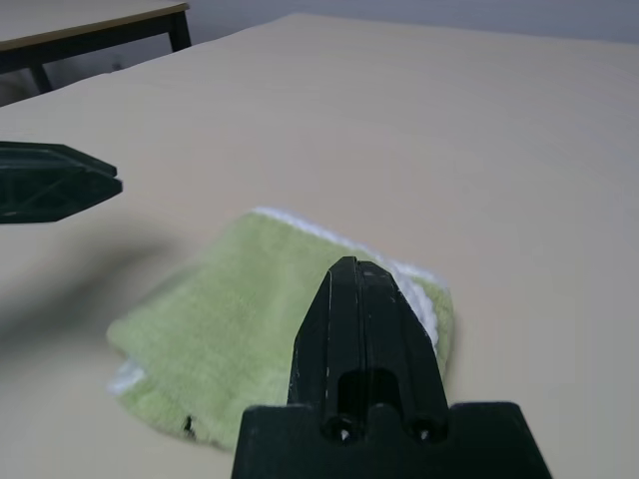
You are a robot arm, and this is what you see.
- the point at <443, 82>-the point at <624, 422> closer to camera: the point at <624, 422>
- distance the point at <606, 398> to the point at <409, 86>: 50.5 cm
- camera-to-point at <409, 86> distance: 59.4 cm
